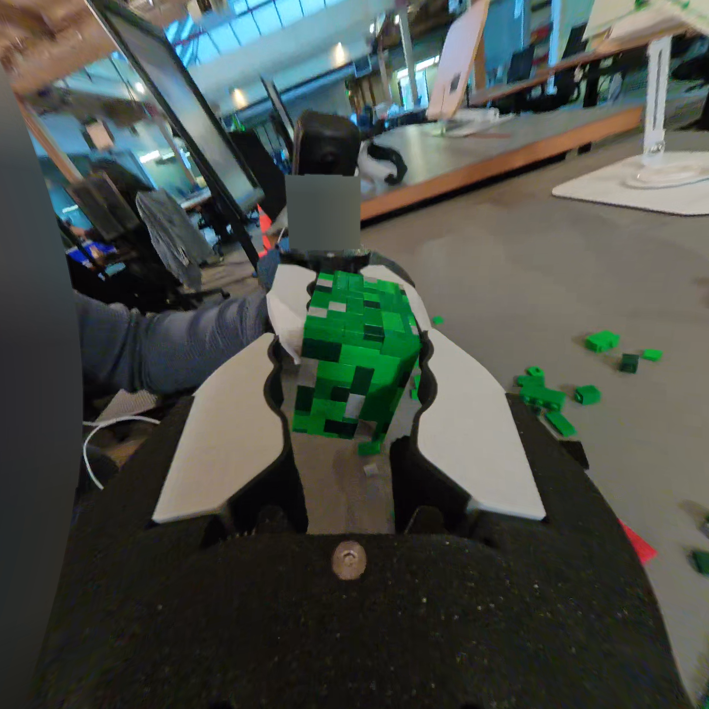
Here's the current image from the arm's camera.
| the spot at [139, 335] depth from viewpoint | 360 millimeters |
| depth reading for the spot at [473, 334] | 269 millimeters |
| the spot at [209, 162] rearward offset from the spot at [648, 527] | 361 millimeters |
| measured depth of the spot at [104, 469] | 302 millimeters |
